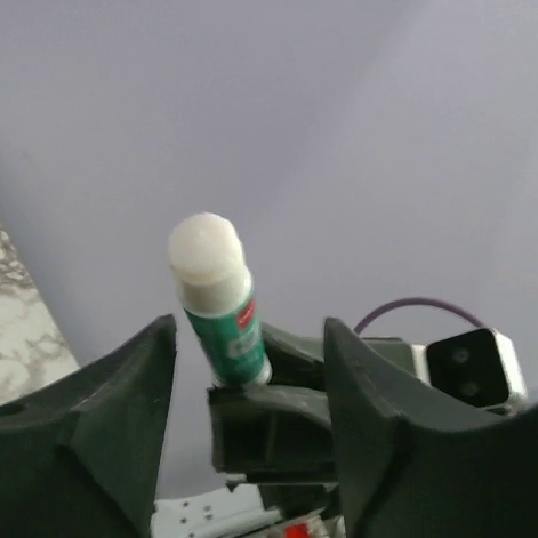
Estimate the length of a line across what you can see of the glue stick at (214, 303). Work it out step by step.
Real size ~ 1.7 cm
Opposite edges: (186, 312), (253, 292)
Size in the image = sqrt((253 - 186)**2 + (312 - 292)**2) = 70 px
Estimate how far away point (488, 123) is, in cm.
70.2
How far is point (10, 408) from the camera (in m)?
0.075
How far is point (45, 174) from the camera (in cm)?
75.0
